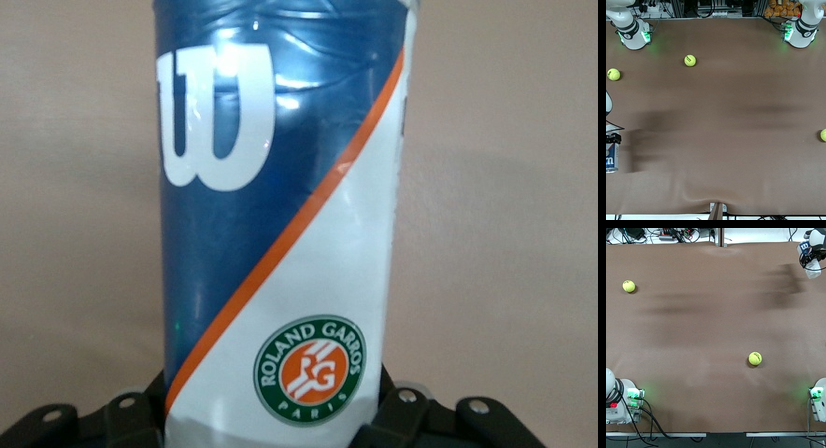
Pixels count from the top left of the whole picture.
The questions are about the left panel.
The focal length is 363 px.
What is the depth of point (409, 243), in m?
0.27
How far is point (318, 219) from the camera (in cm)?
8.2
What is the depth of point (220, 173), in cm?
8.0
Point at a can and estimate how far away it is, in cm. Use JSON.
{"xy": [281, 186], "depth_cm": 7.9}
